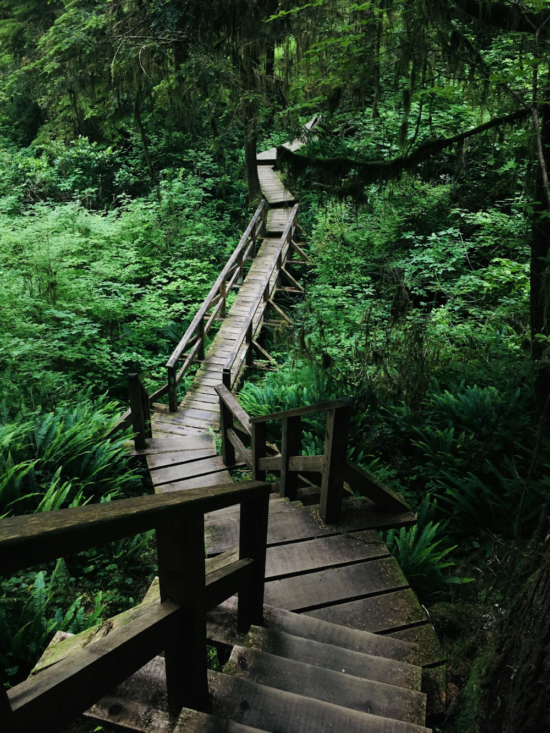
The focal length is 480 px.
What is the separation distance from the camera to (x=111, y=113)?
16141 millimetres

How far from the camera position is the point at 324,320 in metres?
11.0

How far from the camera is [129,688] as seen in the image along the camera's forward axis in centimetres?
202

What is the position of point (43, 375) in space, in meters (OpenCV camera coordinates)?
(-3.92, 0.15, 8.18)

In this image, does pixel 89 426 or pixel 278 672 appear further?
pixel 89 426

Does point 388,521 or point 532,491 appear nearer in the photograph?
point 388,521

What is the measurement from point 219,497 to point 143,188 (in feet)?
62.3

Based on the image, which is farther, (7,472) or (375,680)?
(7,472)

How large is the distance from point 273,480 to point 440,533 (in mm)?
2433

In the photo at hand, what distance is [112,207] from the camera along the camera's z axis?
18.1 metres

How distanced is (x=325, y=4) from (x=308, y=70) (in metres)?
1.64

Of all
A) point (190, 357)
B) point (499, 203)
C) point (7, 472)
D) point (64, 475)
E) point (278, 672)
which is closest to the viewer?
point (278, 672)

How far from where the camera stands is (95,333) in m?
10.8

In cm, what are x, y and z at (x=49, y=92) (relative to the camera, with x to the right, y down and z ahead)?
(-624, -761, 1342)

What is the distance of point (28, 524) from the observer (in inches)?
44.0

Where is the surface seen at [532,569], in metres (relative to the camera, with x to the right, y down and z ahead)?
(1.60, 1.26, 3.01)

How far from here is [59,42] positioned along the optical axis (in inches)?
520

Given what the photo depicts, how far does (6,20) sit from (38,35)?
107 inches

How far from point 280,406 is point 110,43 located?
10.8 m

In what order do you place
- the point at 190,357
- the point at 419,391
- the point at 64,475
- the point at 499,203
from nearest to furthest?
1. the point at 64,475
2. the point at 419,391
3. the point at 190,357
4. the point at 499,203

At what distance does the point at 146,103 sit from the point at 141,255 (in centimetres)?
694

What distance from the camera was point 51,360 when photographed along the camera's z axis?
991cm

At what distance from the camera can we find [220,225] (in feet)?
56.7
